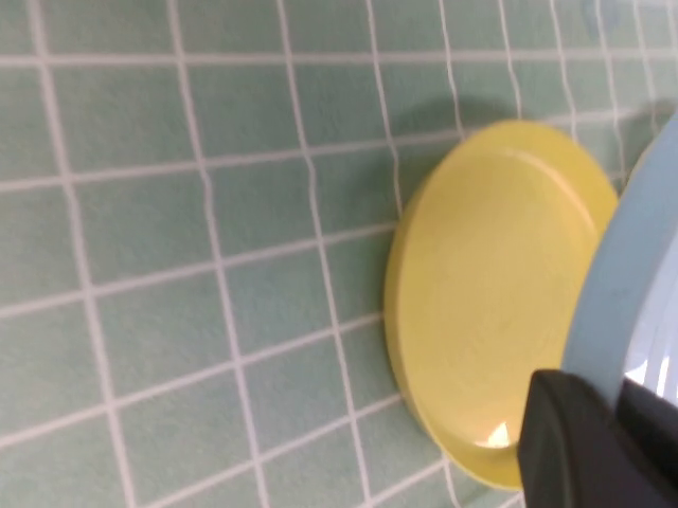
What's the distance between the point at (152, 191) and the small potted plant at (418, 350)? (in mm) No small potted plant in this image.
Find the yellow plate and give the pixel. (487, 297)
